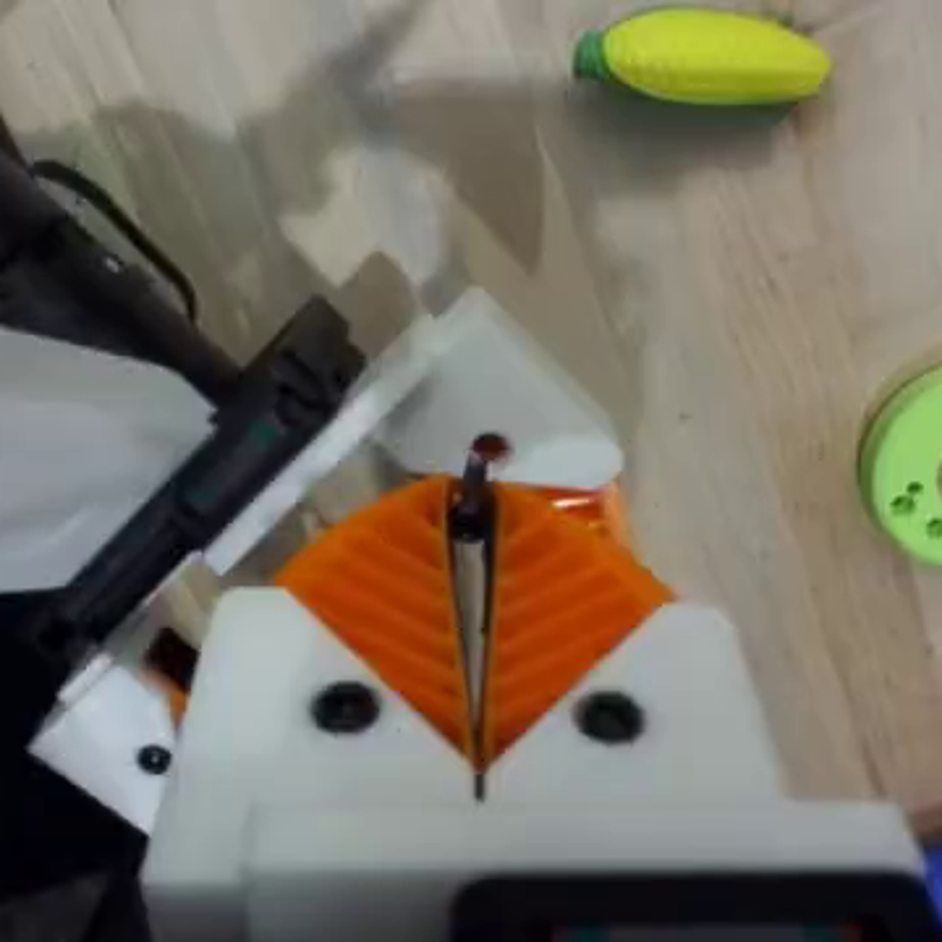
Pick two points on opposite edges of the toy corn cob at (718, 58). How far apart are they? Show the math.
Actual size ≈ 9.2 cm
Endpoints: (577, 46), (830, 68)
Size in the image = √((830 − 577)² + (68 − 46)²) = 254 px
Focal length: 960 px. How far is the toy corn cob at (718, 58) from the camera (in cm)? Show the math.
Depth = focal length × actual size ÷ size in the image = 960 × 9.2 ÷ 254 = 34.8 cm
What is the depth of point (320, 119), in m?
0.376
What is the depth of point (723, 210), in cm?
38.3
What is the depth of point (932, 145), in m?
0.373
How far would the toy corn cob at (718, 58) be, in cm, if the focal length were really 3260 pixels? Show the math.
Depth = focal length × actual size ÷ size in the image = 3260 × 9.2 ÷ 254 = 118.1 cm
